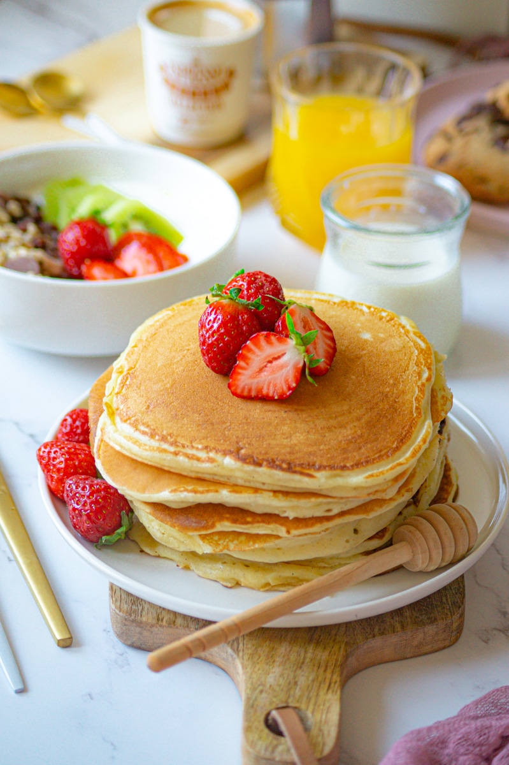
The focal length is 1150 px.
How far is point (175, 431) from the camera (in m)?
0.464
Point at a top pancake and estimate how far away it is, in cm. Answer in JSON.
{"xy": [276, 432], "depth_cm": 46.3}
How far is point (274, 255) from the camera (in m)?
0.715
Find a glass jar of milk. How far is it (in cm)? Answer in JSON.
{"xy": [397, 244], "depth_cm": 59.2}
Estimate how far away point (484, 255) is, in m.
0.715
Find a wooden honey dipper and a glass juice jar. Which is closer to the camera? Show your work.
Wooden honey dipper: at (406, 550), depth ≈ 46.0 cm
Glass juice jar: at (335, 123), depth ≈ 68.2 cm
Comparison: 46.0 < 68.2
Answer: wooden honey dipper
